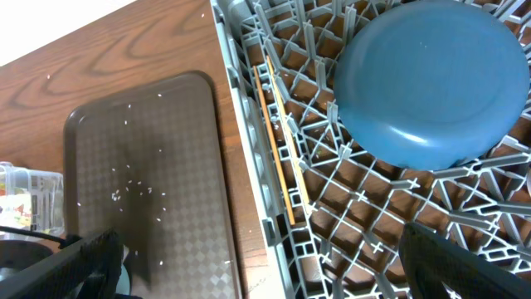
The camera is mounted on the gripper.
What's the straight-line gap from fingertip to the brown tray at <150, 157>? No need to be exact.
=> Roughly 0.41 m
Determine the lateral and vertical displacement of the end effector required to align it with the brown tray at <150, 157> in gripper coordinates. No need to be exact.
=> 0.19 m to the left, 0.13 m down
